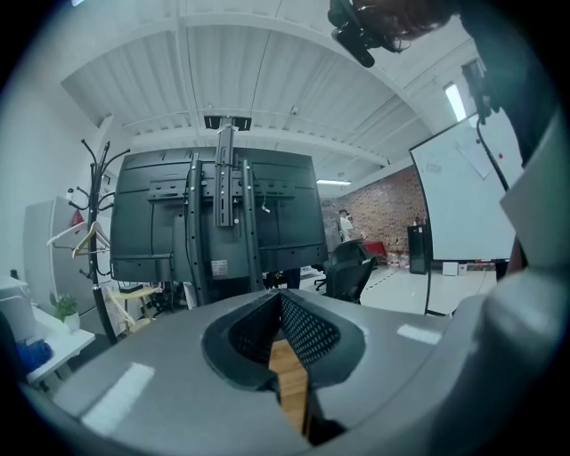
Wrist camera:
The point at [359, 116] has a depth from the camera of 1.68m.
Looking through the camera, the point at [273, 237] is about 0.65m away.
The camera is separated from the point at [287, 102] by 1.46m.
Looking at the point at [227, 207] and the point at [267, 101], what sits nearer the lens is the point at [227, 207].
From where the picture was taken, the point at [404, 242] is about 2.80m away.
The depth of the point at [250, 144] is 2.19m.
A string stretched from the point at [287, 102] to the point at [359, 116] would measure 1.23m.
